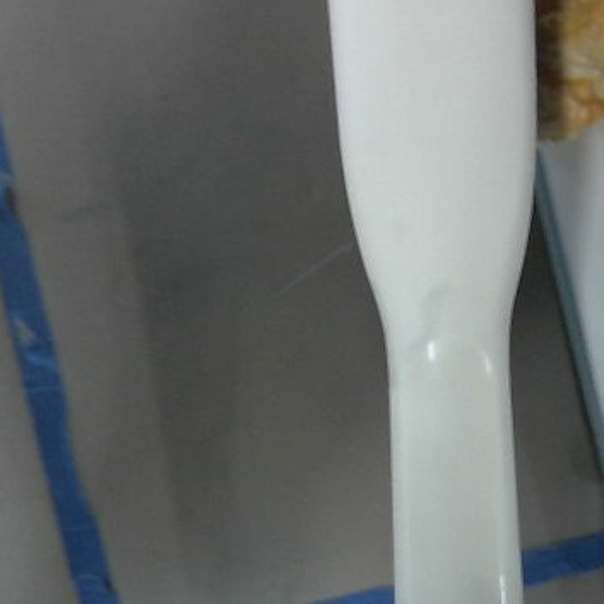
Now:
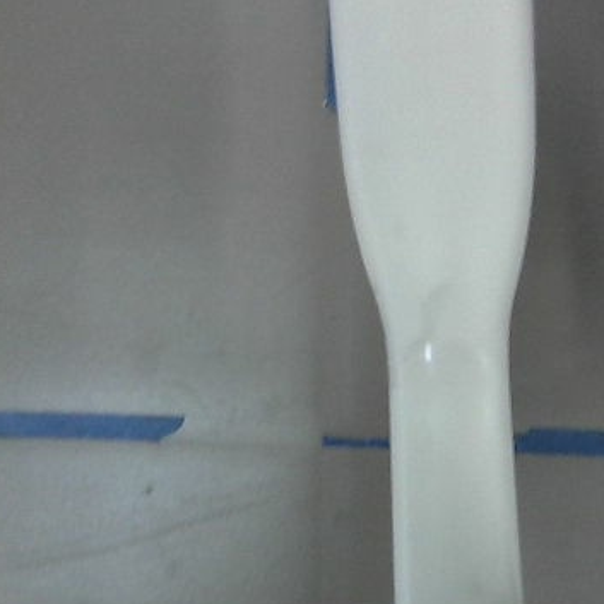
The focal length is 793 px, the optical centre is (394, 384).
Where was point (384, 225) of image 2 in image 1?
moved
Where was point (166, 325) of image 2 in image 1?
out of view
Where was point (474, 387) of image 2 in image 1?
moved
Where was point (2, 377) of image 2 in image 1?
out of view
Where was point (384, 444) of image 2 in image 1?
out of view
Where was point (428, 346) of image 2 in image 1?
moved
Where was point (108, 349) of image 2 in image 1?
out of view
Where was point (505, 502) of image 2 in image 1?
moved
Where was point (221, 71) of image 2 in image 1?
out of view
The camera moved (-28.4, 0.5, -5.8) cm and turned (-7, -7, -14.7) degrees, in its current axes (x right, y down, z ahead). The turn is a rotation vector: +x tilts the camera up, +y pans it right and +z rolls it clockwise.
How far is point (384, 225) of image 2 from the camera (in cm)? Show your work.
Match in image 1: it moved, so can't triangulate
Estimated depth ≈ 14.9 cm
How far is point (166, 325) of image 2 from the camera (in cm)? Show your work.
Match in image 1: out of view, so can't triangulate
Estimated depth ≈ 29.2 cm
